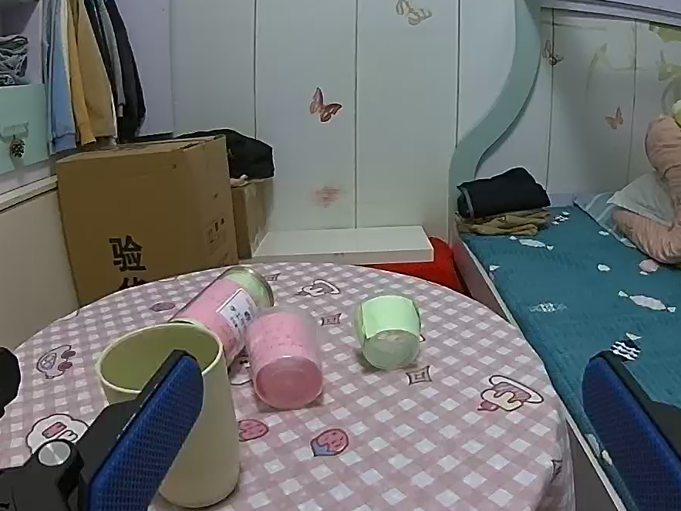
Operator: Jaw opening for the pink cup at (284, 352)?
Robot: 5.6 cm
Operator: the green cup at (387, 320) broader than 10 cm
Answer yes or no.
Robot: no
Operator: In this image, which is closer: the green cup at (387, 320) or the pink cup at (284, 352)?
Robot: the pink cup
Operator: Find the distance between the pink canister at (228, 303) and the camera.
Robot: 41.7 cm
Operator: Checking: how far is the pink canister at (228, 303) from the pink cup at (284, 352)?
Robot: 9.8 cm
